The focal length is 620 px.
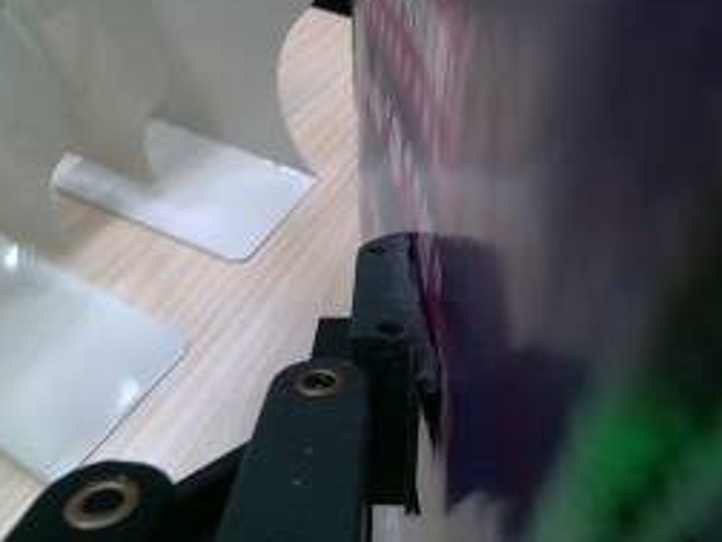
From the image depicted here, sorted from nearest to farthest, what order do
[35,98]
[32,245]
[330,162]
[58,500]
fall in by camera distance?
[58,500]
[35,98]
[32,245]
[330,162]

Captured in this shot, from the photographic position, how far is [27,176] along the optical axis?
0.905ft

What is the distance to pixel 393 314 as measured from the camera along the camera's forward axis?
9.0 cm

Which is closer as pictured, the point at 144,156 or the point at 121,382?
the point at 121,382

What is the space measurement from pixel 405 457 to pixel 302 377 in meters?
0.02

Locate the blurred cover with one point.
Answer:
[646,199]

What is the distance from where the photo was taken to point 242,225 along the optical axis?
14.01 inches

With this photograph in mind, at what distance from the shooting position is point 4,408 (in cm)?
27.4

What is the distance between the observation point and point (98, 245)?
1.122ft

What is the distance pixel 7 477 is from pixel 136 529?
23.5 cm

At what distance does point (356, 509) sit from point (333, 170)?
349 mm

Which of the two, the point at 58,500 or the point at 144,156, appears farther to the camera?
the point at 144,156

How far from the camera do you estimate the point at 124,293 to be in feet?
1.05

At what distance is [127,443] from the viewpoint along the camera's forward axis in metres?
0.27

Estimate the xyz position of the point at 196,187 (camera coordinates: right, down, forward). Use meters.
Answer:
(-0.097, -0.050, 0.375)

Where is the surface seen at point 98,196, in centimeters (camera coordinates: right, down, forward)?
(-15.1, -4.3, 36.5)

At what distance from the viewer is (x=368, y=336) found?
8.5 cm

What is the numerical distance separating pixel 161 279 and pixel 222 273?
0.03m
